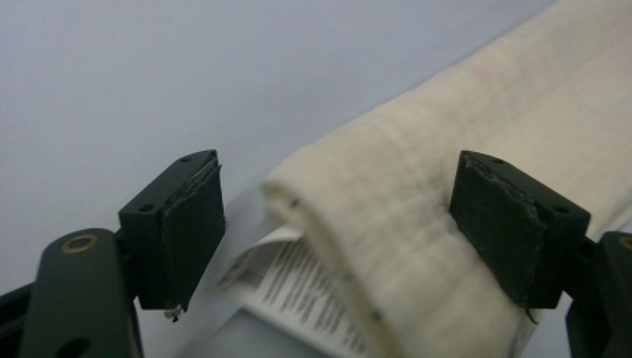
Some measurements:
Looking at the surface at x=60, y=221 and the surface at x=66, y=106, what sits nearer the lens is the surface at x=60, y=221.
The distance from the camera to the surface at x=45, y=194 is 118 mm.
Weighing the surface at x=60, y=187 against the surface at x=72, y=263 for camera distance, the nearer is the surface at x=72, y=263.
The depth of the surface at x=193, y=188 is 83 mm.
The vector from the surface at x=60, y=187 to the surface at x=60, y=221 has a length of 14 mm.
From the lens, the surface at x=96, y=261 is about 62 mm away.
